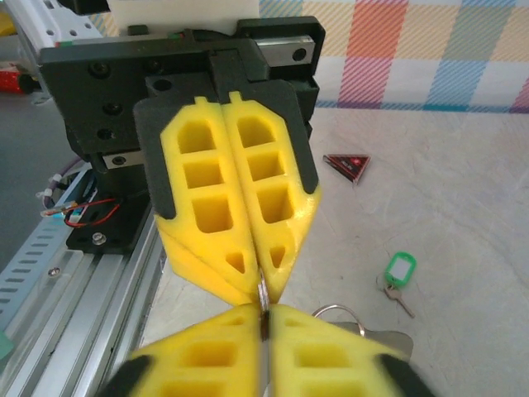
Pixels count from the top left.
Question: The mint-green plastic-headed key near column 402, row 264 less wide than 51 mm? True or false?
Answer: true

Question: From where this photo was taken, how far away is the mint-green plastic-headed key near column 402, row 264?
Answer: 12.7 in

